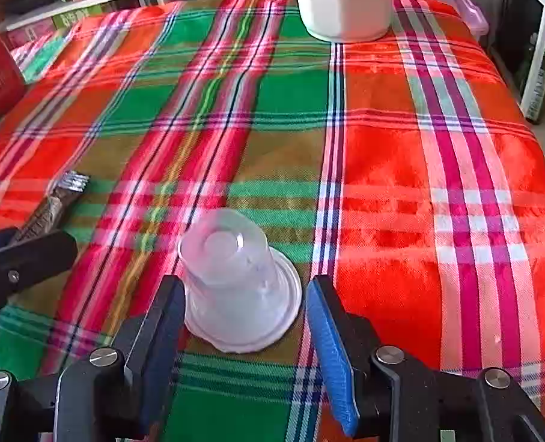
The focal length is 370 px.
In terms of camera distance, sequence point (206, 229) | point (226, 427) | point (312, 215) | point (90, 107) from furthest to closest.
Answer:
point (90, 107) > point (312, 215) > point (206, 229) > point (226, 427)

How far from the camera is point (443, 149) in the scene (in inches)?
6.86

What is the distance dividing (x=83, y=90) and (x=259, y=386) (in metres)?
0.269

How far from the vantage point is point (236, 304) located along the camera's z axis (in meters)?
0.129

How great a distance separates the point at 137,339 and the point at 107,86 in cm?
24.5

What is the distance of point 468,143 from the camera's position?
17.5 centimetres

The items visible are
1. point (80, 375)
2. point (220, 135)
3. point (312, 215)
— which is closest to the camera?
point (80, 375)

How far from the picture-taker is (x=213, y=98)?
224mm

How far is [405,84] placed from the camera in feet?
0.689

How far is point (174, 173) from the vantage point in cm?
18.8

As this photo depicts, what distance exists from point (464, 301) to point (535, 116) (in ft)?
3.434

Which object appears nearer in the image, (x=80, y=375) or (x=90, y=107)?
(x=80, y=375)

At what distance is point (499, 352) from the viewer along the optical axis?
0.113m

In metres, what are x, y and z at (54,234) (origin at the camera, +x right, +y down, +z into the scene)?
(-0.093, 0.007, 0.139)

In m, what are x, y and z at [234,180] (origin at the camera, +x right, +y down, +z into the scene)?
(-0.019, -0.020, 0.179)

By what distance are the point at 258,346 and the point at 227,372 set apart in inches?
0.59

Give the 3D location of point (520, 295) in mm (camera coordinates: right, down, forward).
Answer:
(100, 32, 122)

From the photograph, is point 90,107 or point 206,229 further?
point 90,107

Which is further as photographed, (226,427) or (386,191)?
(386,191)

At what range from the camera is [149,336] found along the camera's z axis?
8.4 centimetres

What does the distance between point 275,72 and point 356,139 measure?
0.289 ft

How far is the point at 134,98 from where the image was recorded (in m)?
0.244

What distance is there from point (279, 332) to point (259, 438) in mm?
40
